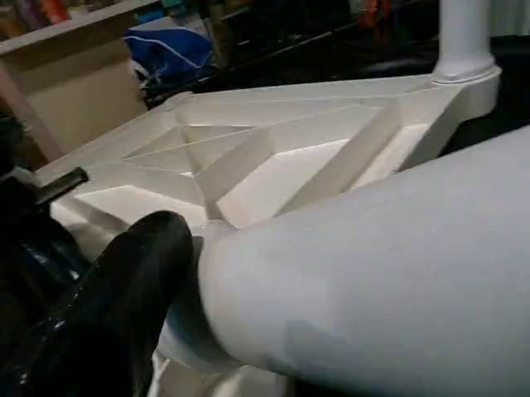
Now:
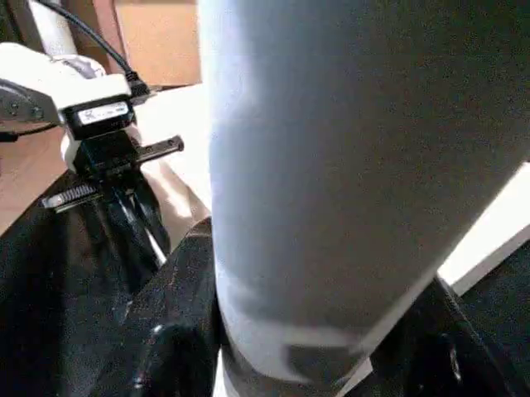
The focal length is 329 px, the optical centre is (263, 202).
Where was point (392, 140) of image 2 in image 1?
out of view
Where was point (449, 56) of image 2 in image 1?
out of view
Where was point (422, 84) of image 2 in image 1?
out of view
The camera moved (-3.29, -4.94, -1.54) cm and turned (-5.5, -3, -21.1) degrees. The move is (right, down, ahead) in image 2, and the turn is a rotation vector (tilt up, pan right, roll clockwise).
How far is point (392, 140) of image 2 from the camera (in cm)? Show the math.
Same point in image 1: out of view, so can't triangulate
Depth ≈ 4.2 cm
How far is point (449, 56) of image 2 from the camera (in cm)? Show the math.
Same point in image 1: out of view, so can't triangulate
Depth ≈ 3.5 cm
